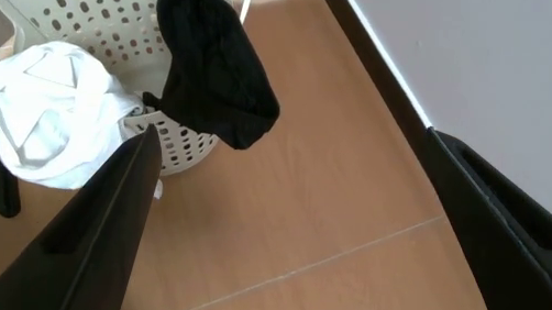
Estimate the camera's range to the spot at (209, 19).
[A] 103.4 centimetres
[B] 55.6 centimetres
[B] 55.6 centimetres
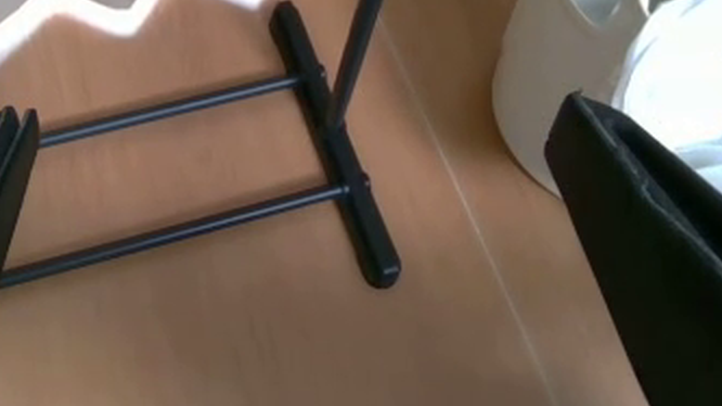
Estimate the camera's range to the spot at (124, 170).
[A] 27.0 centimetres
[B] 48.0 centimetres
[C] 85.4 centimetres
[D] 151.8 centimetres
[C] 85.4 centimetres
